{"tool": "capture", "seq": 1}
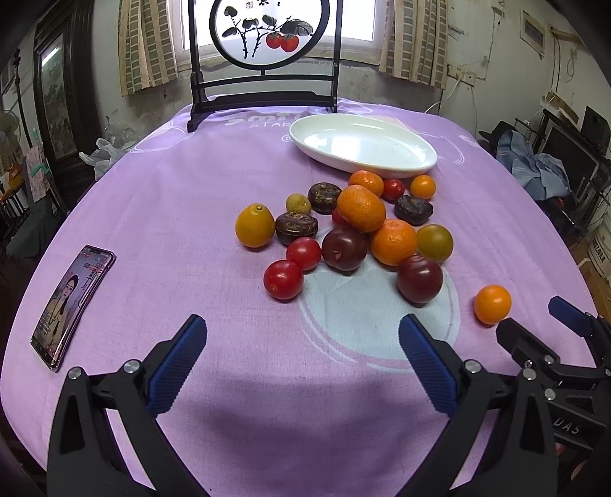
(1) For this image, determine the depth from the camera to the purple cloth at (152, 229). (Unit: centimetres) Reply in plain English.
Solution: Maybe 24.1 cm.
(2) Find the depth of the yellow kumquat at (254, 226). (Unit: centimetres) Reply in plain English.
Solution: Roughly 20.5 cm.
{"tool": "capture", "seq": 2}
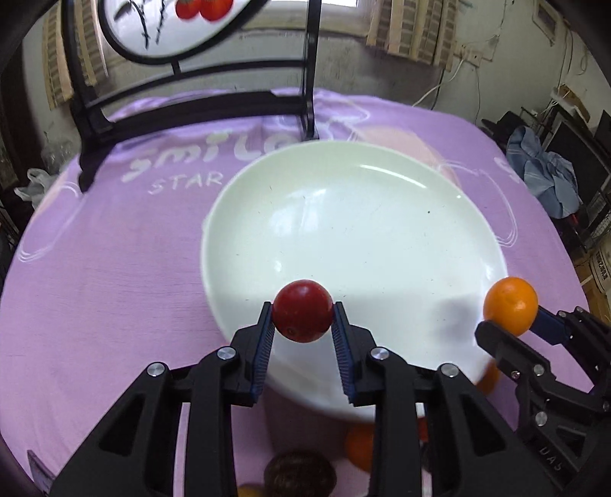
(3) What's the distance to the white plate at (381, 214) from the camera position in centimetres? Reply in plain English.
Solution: Maybe 21.4 cm.
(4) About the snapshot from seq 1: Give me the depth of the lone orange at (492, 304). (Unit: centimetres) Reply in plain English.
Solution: The depth is 15.3 cm.
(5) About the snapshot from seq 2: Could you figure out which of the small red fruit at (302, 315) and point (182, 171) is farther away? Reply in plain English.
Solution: Point (182, 171), I'd say.
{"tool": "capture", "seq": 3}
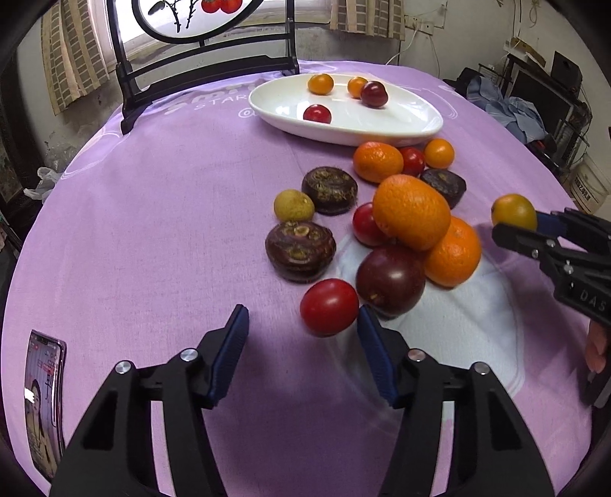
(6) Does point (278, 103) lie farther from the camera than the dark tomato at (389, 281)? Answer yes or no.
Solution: yes
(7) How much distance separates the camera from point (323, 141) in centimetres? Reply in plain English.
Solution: It's 21.0 cm away.
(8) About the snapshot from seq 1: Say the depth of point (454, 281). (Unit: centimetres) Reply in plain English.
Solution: Close to 20.2 cm.
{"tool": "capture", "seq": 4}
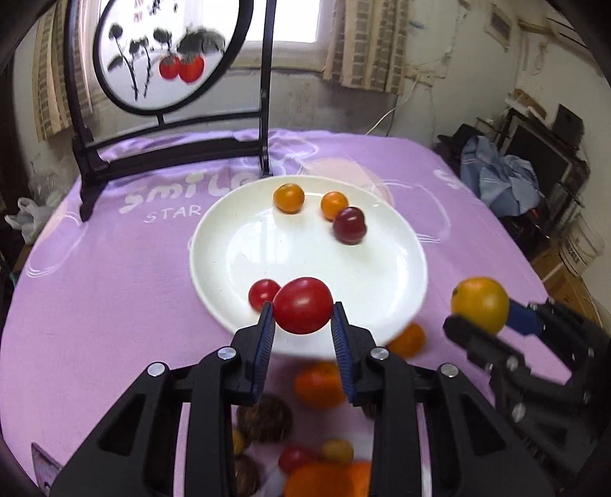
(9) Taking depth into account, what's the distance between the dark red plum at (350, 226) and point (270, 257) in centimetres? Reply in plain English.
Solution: Looks like 9.8 cm.
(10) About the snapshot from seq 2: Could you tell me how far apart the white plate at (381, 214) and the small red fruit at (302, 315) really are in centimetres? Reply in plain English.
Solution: Looks like 14.4 cm.
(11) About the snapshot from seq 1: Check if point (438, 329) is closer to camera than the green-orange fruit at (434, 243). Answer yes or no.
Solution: yes
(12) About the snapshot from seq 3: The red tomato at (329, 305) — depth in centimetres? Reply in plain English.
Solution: 11.0 cm from the camera.
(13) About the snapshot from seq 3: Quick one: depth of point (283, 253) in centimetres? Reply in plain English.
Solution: I'd estimate 13.1 cm.
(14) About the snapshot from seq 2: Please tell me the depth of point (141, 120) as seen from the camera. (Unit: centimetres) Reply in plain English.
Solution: 24.4 cm, roughly.
